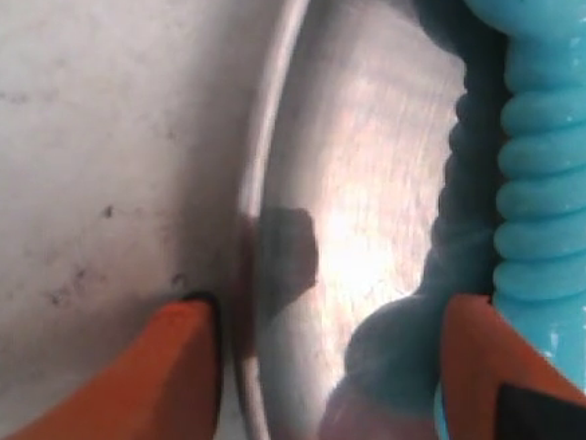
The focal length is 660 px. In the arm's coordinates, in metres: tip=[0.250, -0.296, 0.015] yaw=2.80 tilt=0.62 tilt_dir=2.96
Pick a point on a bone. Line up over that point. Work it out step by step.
Bone: pixel (553, 184)
Where the gripper would land: (295, 312)
Offset right in the image ≈ 0.051 m
Offset up in the image ≈ 0.023 m
Image right, in the arm's axes = (cos(yaw), sin(yaw)) = (cos(2.80), sin(2.80)) = (-0.942, 0.335)
Image up, in the arm's axes = (-sin(yaw), cos(yaw)) = (-0.335, -0.942)
Move = offset right · image right + offset up · image up = 0.051 · (-0.942, 0.335) + 0.023 · (-0.335, -0.942) = (-0.056, -0.005) m
Goal = tip + move = (0.250, -0.296) + (-0.056, -0.005) = (0.194, -0.301) m
Length of the move = √((-0.056)² + (-0.005)²) = 0.056 m
Lined up to begin with (within 0.02 m)? 0.056 ≥ 0.02, so no
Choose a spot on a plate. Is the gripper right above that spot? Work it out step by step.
Plate: pixel (356, 141)
Where the gripper would land: (295, 312)
Offset right in the image ≈ 0.015 m
Offset up in the image ≈ 0.033 m
Image right, in the arm's axes = (cos(yaw), sin(yaw)) = (cos(2.80), sin(2.80)) = (-0.942, 0.335)
Image up, in the arm's axes = (-sin(yaw), cos(yaw)) = (-0.335, -0.942)
Move = offset right · image right + offset up · image up = 0.015 · (-0.942, 0.335) + 0.033 · (-0.335, -0.942) = (-0.025, -0.026) m
Goal = tip + move = (0.250, -0.296) + (-0.025, -0.026) = (0.225, -0.322) m
Length of the move = √((-0.025)² + (-0.026)²) = 0.036 m
Lined up (within 0.02 m)? 0.036 ≥ 0.02, so no
